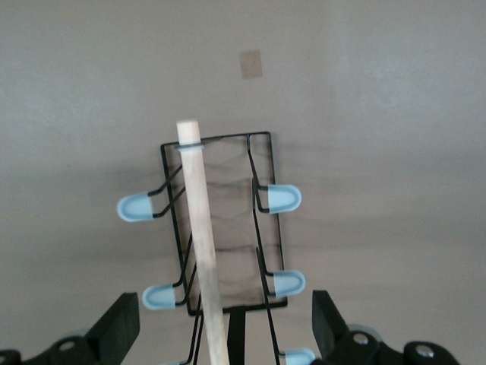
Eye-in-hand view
Straight-line from the fingertips, is the pegs @ x=282, y=200 further than 20 centimeters away?
=> No
The pegs @ x=282, y=200 needs to end up where the rod @ x=199, y=228 is; how far left/right, up/down and forward/back should it go by the camera's axes? (Unit: centimetres)
=> 5.7 centimeters left / 1.7 centimeters down / 2.6 centimeters back
